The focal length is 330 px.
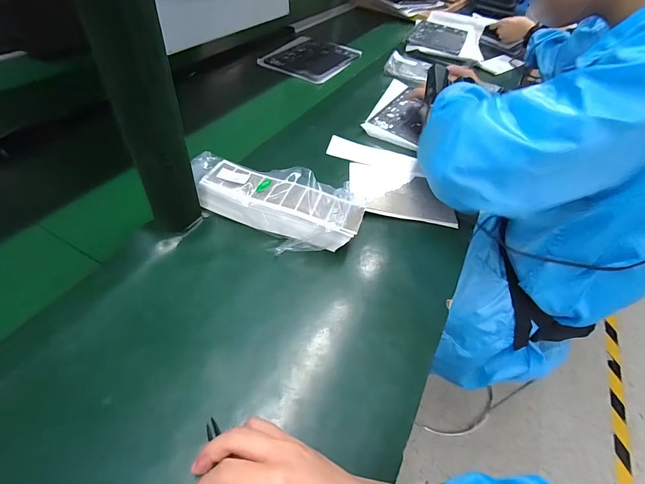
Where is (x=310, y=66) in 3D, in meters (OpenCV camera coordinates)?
(-0.032, -0.463, 0.881)

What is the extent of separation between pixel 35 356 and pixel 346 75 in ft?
2.736

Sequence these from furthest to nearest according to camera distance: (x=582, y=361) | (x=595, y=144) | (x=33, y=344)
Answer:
1. (x=582, y=361)
2. (x=595, y=144)
3. (x=33, y=344)

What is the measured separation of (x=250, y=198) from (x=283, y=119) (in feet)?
1.001

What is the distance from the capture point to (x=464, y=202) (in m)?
0.473

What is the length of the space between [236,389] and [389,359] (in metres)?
0.169

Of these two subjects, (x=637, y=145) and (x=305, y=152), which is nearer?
(x=637, y=145)

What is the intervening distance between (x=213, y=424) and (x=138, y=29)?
349 millimetres

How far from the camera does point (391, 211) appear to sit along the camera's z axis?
1.724ft

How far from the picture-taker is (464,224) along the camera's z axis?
53.2 centimetres

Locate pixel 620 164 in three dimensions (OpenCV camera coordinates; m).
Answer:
(0.348, -0.090, 0.389)

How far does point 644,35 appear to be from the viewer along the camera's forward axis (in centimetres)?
34.0

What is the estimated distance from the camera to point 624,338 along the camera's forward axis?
1.283 meters

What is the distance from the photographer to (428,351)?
0.391 m

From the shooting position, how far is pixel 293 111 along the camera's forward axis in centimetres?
70.6

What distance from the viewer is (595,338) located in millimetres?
1234

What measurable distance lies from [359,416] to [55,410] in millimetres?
278

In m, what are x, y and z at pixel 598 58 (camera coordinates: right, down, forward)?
(0.354, -0.236, 0.428)

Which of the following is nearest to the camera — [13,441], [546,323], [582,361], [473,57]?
[13,441]

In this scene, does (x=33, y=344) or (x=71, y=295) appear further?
(x=71, y=295)

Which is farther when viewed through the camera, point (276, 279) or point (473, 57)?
point (473, 57)

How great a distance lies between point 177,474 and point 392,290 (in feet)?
0.978

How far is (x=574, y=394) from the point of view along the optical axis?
1.072m
